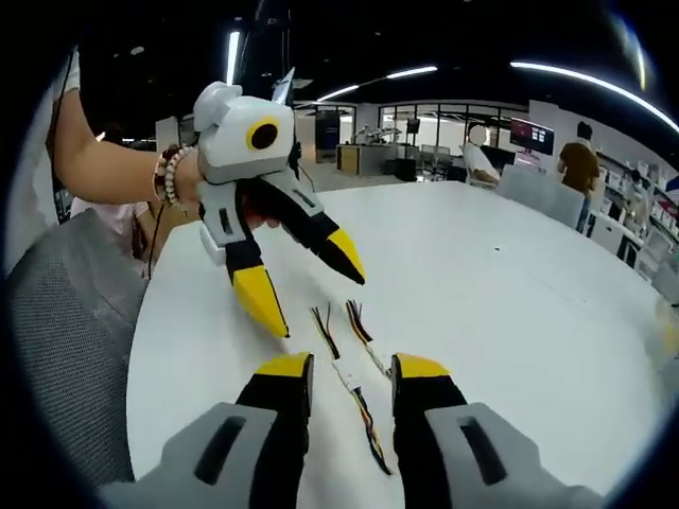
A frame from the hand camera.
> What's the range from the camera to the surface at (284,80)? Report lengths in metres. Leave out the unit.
0.515
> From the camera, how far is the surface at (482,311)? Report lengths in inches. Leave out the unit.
8.9
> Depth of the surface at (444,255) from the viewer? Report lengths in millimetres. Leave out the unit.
341
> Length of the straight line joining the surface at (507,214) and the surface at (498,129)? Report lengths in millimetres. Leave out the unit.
5105
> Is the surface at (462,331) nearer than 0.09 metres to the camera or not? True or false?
false
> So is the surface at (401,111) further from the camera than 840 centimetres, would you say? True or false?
false
